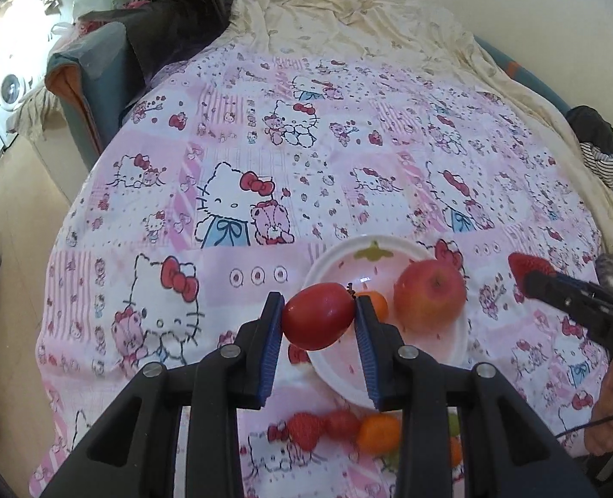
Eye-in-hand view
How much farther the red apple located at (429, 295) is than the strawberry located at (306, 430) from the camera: 4.5 centimetres.
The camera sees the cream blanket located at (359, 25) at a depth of 86.1 centimetres.
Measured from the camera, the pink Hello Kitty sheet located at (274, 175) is 33.4 centimetres away.
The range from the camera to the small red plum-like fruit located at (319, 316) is 10.6 centimetres.
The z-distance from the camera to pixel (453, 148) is 43.9 centimetres.
